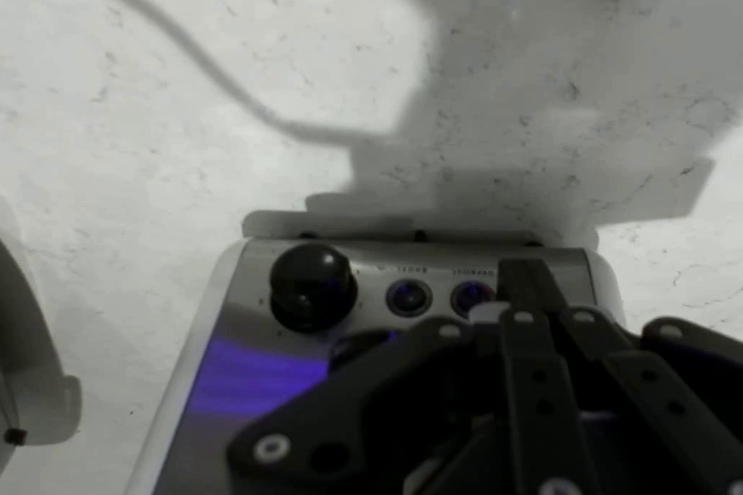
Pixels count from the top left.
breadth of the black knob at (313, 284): 2.9 cm
